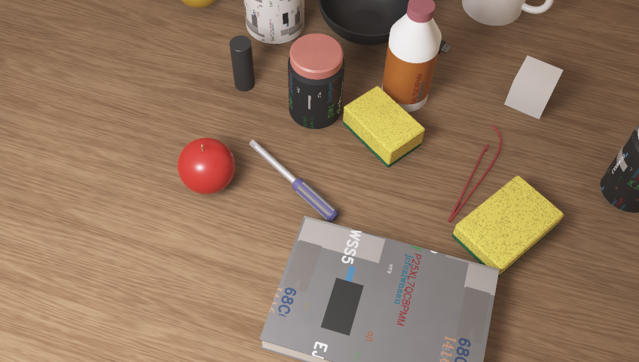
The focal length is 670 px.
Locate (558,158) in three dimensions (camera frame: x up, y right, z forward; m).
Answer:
(0.027, 0.293, 0.823)

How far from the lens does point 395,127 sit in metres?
0.800

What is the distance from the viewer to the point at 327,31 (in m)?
0.932

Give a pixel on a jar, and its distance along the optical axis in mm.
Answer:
[316, 81], 762 mm

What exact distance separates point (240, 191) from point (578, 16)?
21.65 inches

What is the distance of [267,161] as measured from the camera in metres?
0.803

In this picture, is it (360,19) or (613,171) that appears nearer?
(613,171)

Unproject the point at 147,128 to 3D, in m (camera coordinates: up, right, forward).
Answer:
(0.065, -0.214, 0.835)

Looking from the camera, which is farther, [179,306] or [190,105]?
[190,105]

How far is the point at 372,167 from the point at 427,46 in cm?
15.5

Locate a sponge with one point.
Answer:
[507, 225]

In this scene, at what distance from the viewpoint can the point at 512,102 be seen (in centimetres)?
85.8

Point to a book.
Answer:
(377, 301)

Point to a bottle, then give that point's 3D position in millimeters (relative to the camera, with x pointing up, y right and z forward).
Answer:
(412, 56), at (143, 107, 772)

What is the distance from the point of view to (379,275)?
0.705m

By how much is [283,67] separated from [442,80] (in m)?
0.211

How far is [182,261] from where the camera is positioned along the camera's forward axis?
0.738 metres

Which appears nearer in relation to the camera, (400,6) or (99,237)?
(99,237)

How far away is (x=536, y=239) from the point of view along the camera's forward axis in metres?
0.736

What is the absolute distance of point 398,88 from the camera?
32.46 inches

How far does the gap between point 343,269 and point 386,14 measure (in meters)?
0.409
